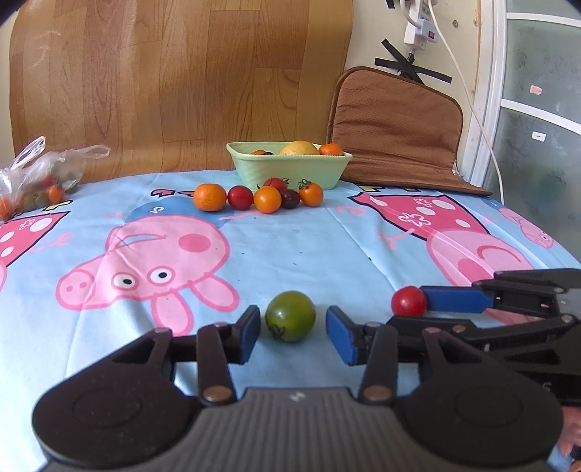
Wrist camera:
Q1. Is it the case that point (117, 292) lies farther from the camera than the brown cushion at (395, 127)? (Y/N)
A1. N

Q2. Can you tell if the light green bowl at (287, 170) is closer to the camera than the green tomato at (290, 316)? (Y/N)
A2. N

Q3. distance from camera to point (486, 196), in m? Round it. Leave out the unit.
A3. 0.49

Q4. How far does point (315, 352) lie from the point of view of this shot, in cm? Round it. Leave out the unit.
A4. 15

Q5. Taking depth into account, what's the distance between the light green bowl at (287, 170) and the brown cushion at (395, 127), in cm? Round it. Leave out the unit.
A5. 35

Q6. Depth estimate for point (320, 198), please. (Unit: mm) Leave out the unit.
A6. 322

